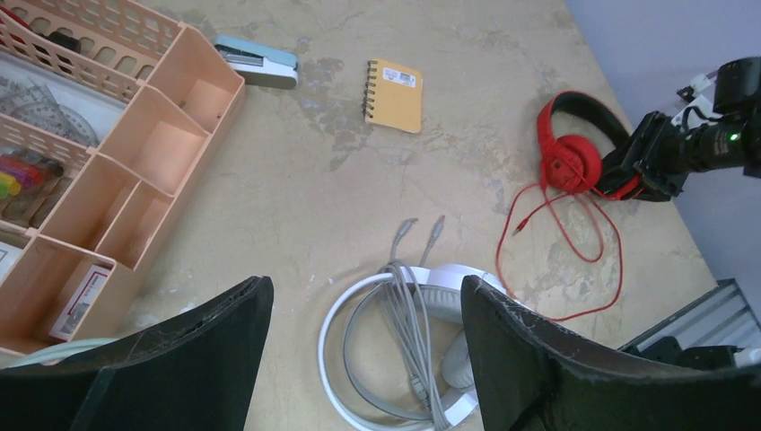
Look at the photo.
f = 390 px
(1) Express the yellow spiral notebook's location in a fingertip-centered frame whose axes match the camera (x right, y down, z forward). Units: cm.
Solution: [1.6, -18.1, 39.2]
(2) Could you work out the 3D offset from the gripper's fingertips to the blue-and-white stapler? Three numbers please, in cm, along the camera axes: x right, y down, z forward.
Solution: [-14.4, -21.7, 33.2]
